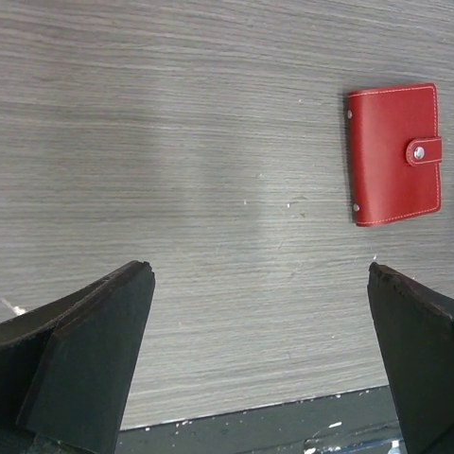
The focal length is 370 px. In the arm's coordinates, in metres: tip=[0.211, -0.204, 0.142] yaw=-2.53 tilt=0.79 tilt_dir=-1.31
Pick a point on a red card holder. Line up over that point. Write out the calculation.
Red card holder: at (395, 141)
Going straight down, the gripper lands at: (202, 229)
Gap right in the image ≈ 0.146 m
Gap up in the image ≈ 0.065 m
Image right, in the arm's axes = (cos(yaw), sin(yaw)) = (cos(-2.53), sin(-2.53)) = (-0.819, -0.574)
Image up, in the arm's axes = (-sin(yaw), cos(yaw)) = (0.574, -0.819)
Move = gap right · image right + gap up · image up = 0.146 · (-0.819, -0.574) + 0.065 · (0.574, -0.819) = (-0.082, -0.137) m
Target = tip + move = (0.211, -0.204) + (-0.082, -0.137) = (0.129, -0.341) m
Length of the move = √((-0.082)² + (-0.137)²) = 0.160 m
Lined up already (within 0.02 m)? 0.160 ≥ 0.02, so no
